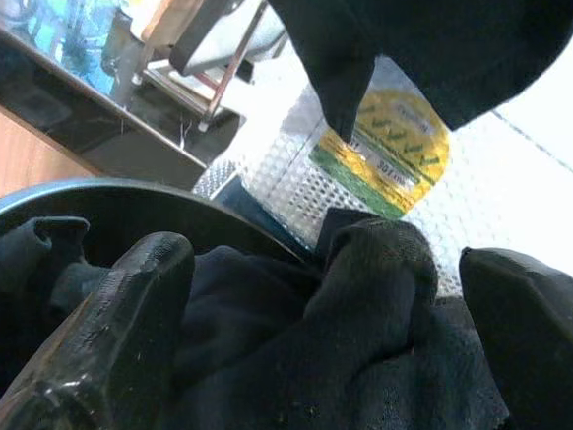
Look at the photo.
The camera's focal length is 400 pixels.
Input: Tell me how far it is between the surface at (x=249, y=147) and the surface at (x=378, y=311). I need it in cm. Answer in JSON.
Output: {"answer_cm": 24.3}
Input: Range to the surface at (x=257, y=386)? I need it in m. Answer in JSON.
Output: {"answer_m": 0.116}
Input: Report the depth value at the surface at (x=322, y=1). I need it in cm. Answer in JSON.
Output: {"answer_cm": 14.7}
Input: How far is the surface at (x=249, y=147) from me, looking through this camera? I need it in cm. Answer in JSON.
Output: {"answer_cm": 34.2}
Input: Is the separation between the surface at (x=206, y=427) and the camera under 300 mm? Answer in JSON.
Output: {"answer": true}
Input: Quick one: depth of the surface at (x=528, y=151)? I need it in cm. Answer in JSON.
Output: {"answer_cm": 23.8}
